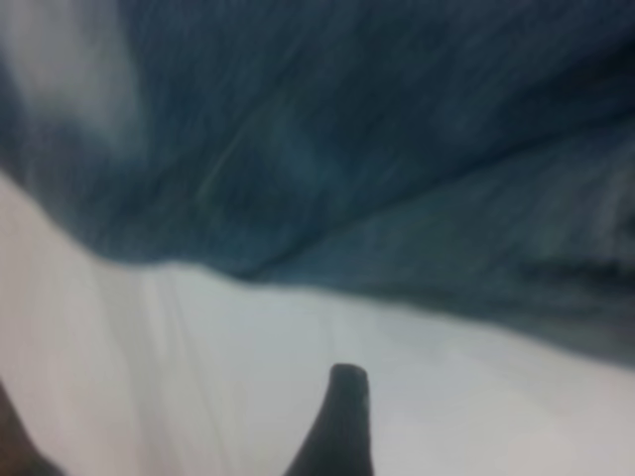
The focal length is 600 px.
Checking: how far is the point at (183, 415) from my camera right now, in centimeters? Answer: The depth is 35.6 centimeters.
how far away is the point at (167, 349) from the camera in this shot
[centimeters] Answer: About 33.6 centimeters.
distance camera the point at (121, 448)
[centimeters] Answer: Roughly 48.5 centimeters.
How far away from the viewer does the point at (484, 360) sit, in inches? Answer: Approximately 6.7 inches.
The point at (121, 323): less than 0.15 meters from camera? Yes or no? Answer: No.
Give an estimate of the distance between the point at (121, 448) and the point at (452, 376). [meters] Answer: roughly 0.381 meters
